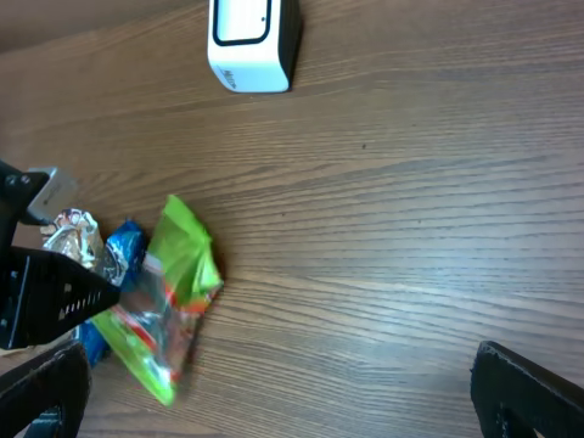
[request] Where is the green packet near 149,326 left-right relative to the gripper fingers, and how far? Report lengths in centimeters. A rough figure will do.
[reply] It's 14 centimeters to the left.
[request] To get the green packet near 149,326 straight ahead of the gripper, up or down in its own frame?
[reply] Move down.
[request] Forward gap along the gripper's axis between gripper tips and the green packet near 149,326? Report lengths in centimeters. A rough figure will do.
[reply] Still 26 centimeters.
